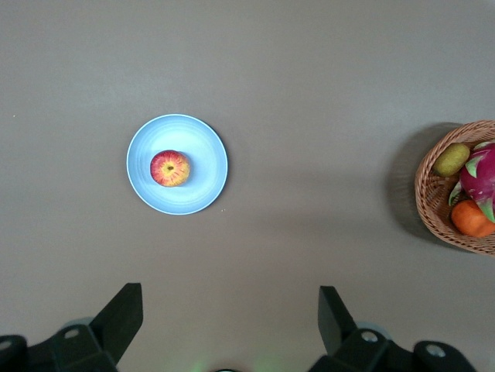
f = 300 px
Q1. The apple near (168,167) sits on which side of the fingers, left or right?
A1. From what I can see, left.

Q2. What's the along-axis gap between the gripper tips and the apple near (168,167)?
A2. 0.40 metres.

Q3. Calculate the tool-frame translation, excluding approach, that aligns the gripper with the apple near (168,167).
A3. Move the gripper 0.14 metres to the left and 0.07 metres up.

